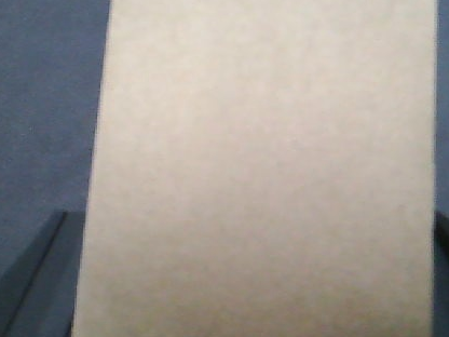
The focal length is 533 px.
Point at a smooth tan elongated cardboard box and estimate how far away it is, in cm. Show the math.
Position in the image: (268, 73)
Edges: (98, 114), (434, 119)
Apparent size = √((434 - 98)² + (119 - 114)²) = 336 px
Physical size ≈ 5.0 cm
Depth = focal length × physical size / apparent size = 533 × 5.0 / 336 = 7.9 cm
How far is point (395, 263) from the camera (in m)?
0.08
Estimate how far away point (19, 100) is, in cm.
50.9
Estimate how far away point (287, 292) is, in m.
0.08
